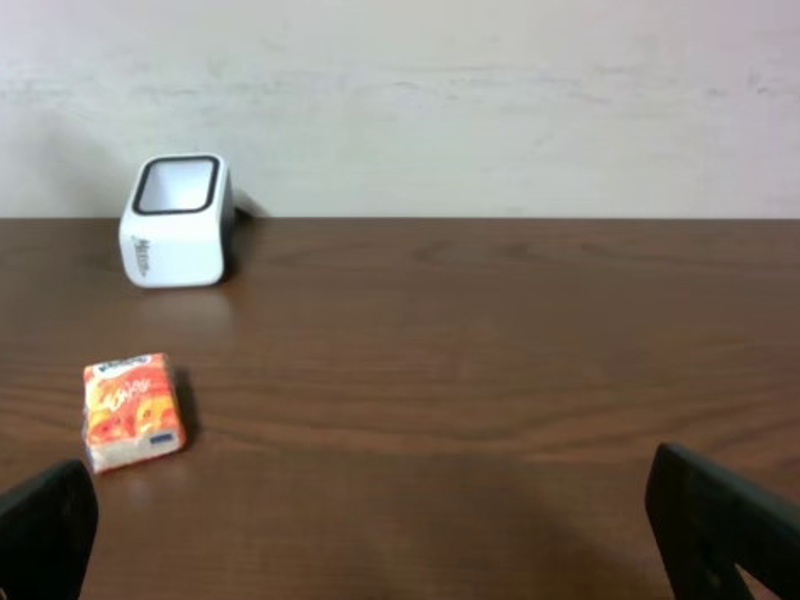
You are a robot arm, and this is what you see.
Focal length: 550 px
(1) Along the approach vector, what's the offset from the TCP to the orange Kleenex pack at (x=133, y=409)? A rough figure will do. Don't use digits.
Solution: nineteen centimetres
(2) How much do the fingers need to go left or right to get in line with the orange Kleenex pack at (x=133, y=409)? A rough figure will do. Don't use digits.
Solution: left by thirteen centimetres
